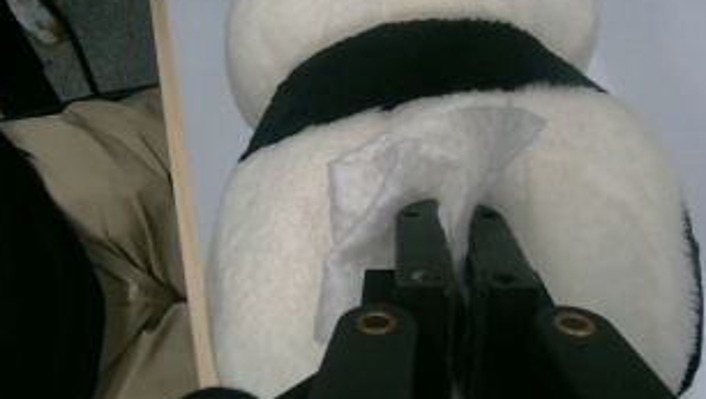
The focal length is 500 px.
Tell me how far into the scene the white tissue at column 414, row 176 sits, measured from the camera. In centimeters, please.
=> Roughly 11 centimeters
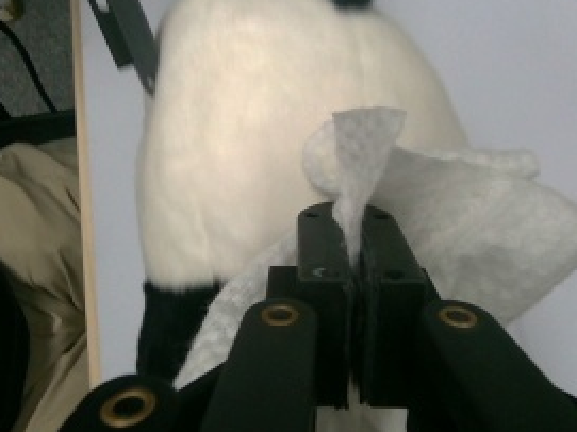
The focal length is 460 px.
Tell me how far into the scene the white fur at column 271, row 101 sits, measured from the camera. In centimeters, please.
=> Roughly 12 centimeters
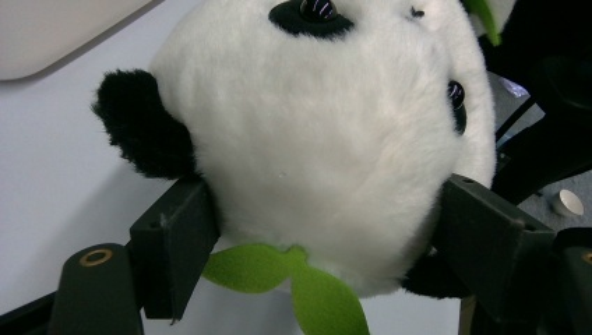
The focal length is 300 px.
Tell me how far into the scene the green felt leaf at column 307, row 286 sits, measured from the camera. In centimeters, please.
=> Roughly 8 centimeters
